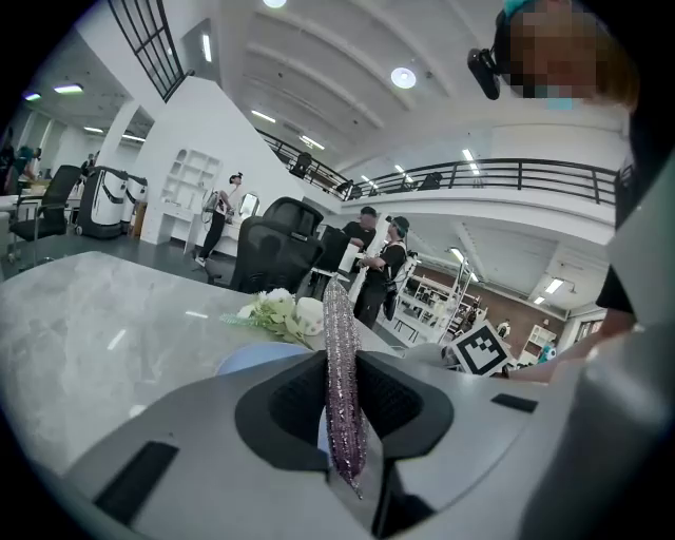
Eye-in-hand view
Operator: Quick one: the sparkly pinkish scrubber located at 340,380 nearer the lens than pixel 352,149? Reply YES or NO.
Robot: YES
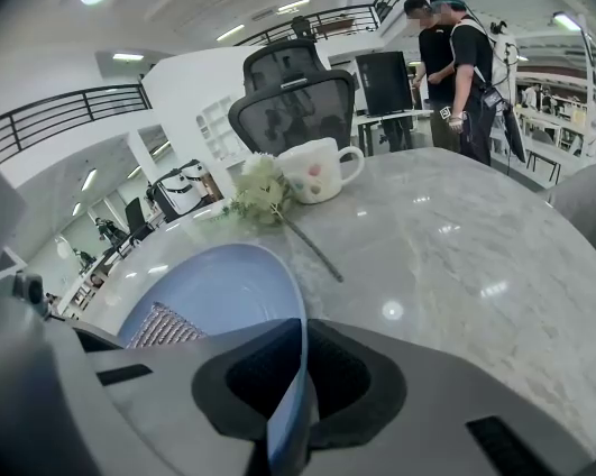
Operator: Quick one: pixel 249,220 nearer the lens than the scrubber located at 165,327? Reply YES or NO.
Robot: NO
